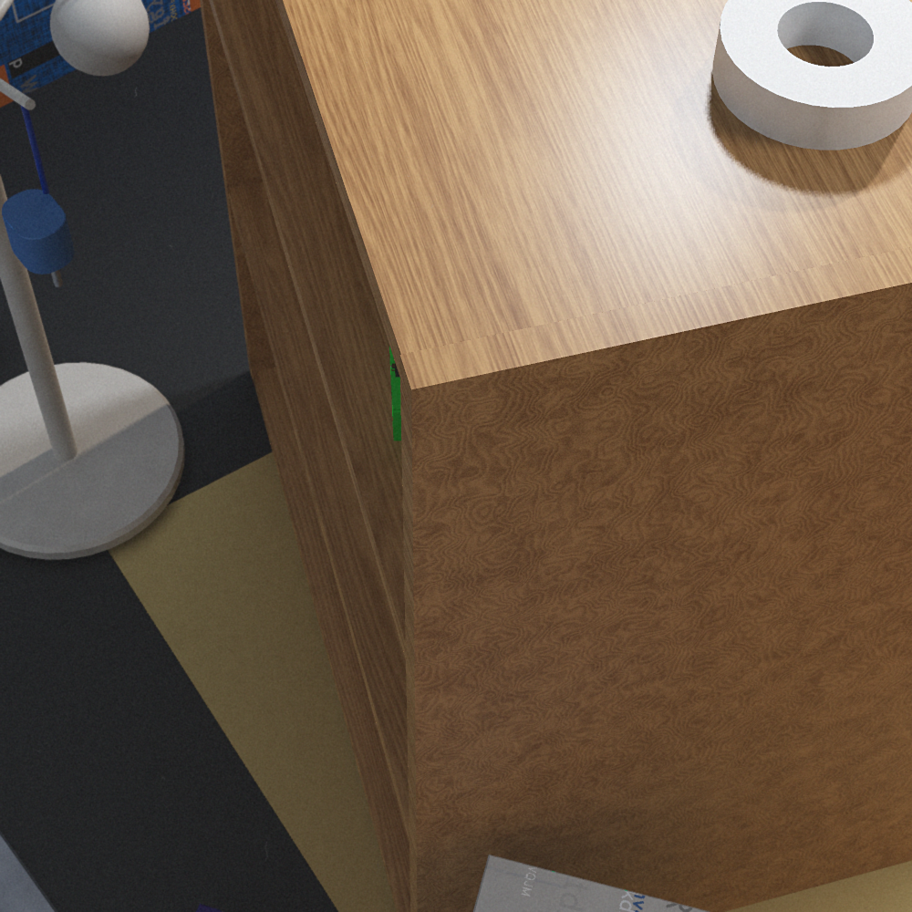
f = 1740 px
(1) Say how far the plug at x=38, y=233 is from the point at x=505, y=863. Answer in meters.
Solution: 0.373
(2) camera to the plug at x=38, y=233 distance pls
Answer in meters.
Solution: 0.844
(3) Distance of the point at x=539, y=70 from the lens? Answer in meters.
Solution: 0.593
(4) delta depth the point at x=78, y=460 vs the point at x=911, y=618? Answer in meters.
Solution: 0.412
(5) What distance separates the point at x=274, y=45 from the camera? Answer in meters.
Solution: 0.862
